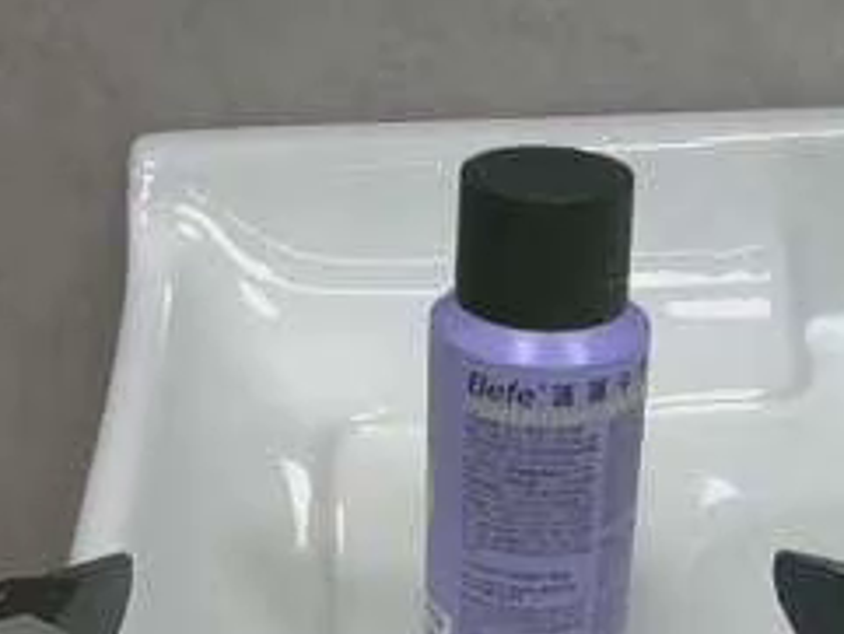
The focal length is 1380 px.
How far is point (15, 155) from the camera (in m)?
0.463
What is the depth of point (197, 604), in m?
0.313
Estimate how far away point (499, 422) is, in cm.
26.8
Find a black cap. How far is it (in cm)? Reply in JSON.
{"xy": [544, 211], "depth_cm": 25.6}
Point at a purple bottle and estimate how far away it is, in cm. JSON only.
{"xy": [537, 331], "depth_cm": 26.4}
